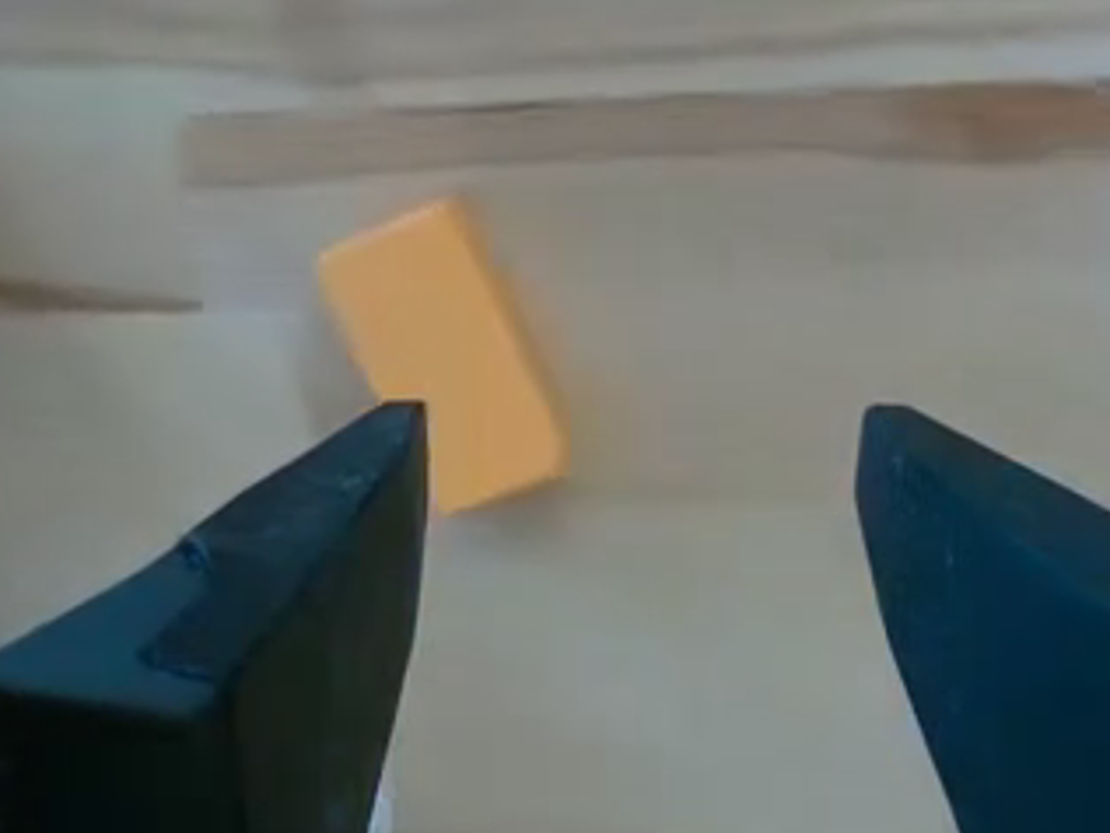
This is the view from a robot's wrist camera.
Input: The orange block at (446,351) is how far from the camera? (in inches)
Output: The orange block at (446,351) sits about 9.5 in away.
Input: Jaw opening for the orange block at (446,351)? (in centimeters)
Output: Approximately 3.6 cm.
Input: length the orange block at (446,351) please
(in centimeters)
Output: Approximately 6.4 cm.
